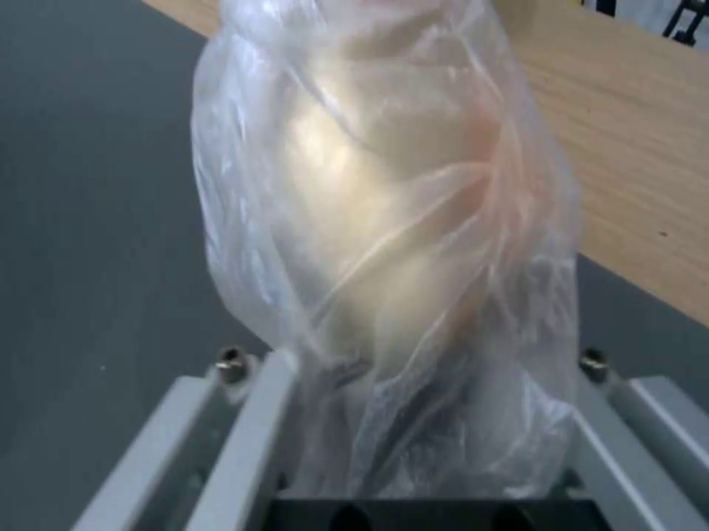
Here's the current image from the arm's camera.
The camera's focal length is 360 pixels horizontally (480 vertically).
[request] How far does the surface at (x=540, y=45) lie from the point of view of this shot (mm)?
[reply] Close to 244 millimeters.
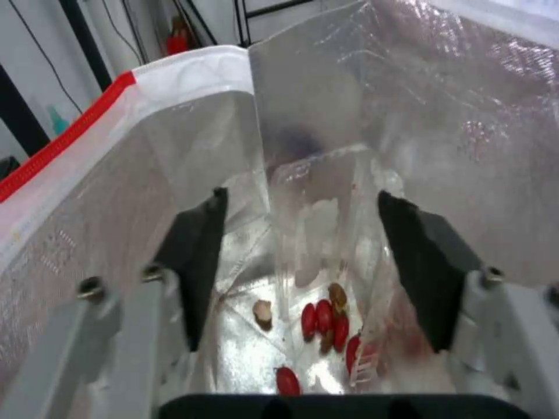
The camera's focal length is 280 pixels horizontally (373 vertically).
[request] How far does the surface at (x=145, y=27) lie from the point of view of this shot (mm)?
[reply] Close to 1844 millimeters.
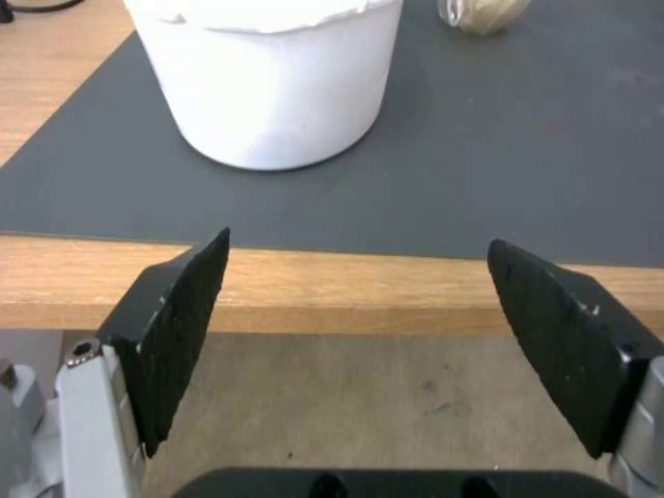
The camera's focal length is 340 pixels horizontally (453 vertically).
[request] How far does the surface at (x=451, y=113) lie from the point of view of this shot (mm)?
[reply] Close to 325 millimeters.
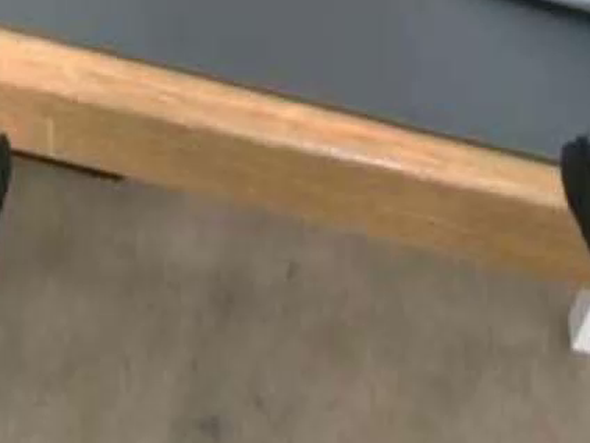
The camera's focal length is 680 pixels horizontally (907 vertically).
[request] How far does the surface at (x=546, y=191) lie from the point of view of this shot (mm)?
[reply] Close to 202 millimeters.
